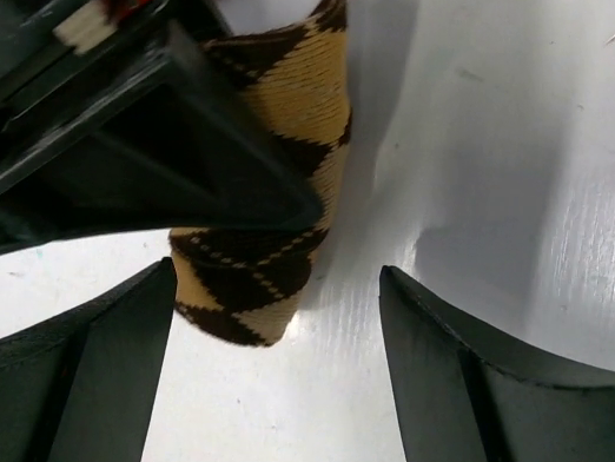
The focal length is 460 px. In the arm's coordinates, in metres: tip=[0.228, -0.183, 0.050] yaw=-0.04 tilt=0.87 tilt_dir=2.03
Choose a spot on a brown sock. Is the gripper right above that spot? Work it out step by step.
Brown sock: pixel (243, 279)
Going straight down, the gripper lands at: (301, 263)
Offset right in the image ~ -0.016 m
Offset up in the image ~ -0.005 m
Image right, in the arm's axes = (cos(yaw), sin(yaw)) = (cos(-0.04), sin(-0.04)) = (0.999, -0.040)
Image up, in the arm's axes = (-sin(yaw), cos(yaw)) = (0.040, 0.999)
Move = offset right * image right + offset up * image up = -0.016 * (0.999, -0.040) + (-0.005) * (0.040, 0.999) = (-0.016, -0.004) m
Target = tip + move = (0.228, -0.183) + (-0.016, -0.004) = (0.212, -0.187) m
Length of the move = sqrt((-0.016)**2 + (-0.004)**2) = 0.016 m
Lined up (within 0.02 m)? 0.016 < 0.02, so yes
